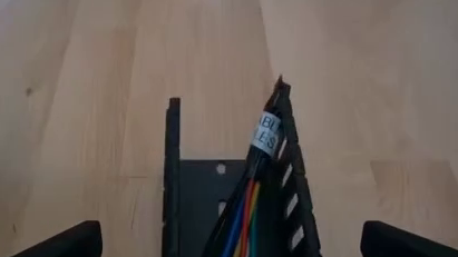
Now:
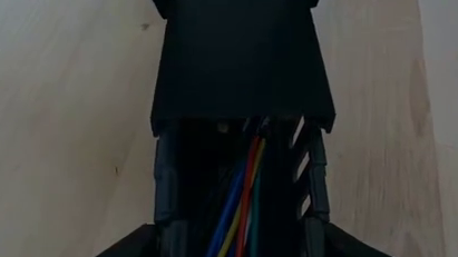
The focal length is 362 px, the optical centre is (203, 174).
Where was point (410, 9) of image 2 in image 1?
[256, 35]
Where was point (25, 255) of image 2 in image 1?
out of view
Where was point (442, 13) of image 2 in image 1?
[282, 35]
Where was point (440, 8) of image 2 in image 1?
[280, 30]
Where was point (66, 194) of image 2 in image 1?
out of view
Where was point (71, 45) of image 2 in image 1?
out of view
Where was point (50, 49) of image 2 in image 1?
out of view
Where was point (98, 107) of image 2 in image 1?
out of view
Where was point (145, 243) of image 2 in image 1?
on the gripper
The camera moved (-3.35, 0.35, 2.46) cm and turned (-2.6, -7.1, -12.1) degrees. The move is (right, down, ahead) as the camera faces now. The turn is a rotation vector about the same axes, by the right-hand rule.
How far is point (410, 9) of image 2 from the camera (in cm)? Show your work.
In image 1: (256, 35)
Lens distortion: small
Corrected for the turn = (256, 35) rotated by (2.6, 7.1, 12.1) degrees = (336, 31)
Parallax in x = 336 - 410 = -74 px
Pixels from centre = 336 - 203 = 133 px
Depth = (focal length × move right - pixels from centre × move ahead) / parallax = (362 × (-3.35) - 133 × 2.46) / (-74) = (-1212.7 - 327.18) / (-74) = -1539.88 / (-74) = 20.8 cm
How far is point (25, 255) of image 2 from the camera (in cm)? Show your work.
In image 1: out of view, so can't triangulate
Depth ≈ 13.0 cm
